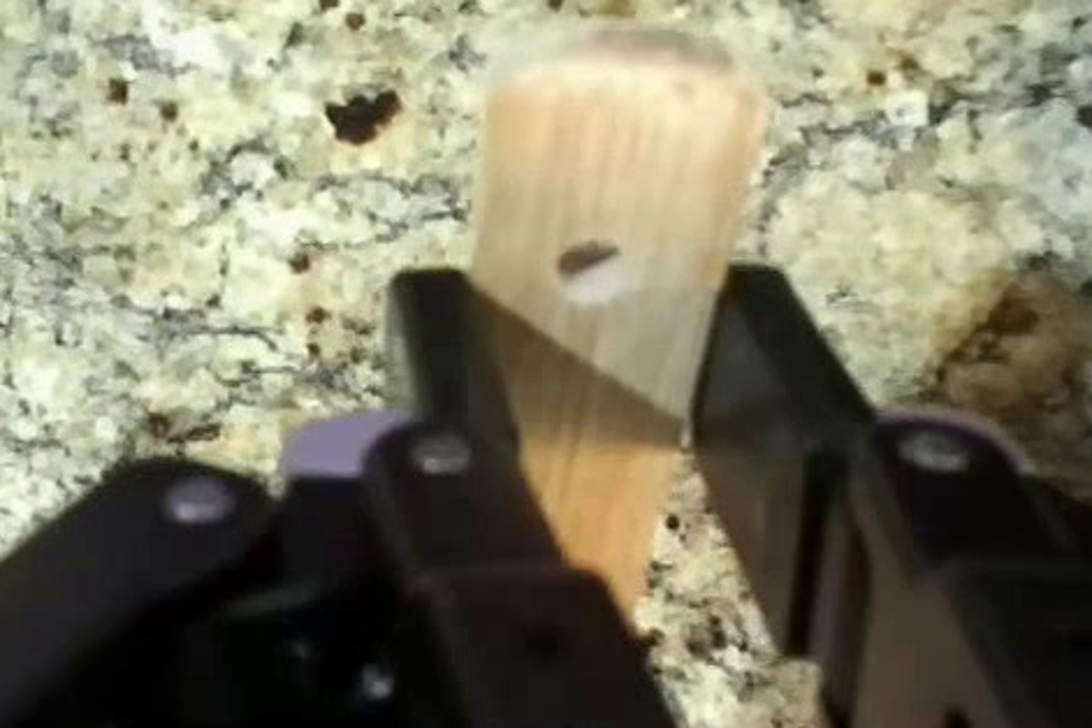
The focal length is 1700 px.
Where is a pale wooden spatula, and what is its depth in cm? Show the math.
Position in the image: (627, 117)
Endpoints: (470, 271), (705, 333)
Size in pixels = √((705 - 470)² + (333 - 271)²) = 243 px
Physical size ≈ 2.3 cm
Distance = focal length · physical size / size in pixels = 1700 · 2.3 / 243 = 16.1 cm
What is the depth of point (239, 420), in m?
0.346
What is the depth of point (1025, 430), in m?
0.327
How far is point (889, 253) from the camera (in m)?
0.320
